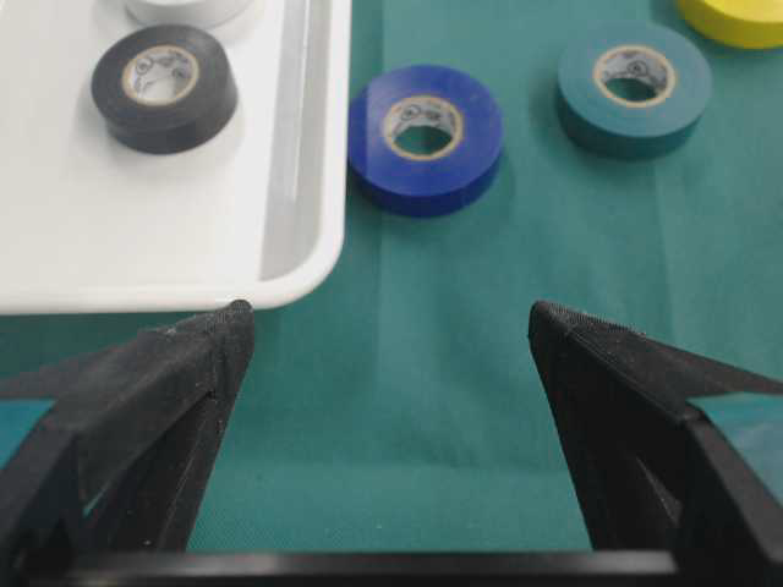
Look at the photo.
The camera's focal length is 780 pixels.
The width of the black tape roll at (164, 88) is 0.064 m.
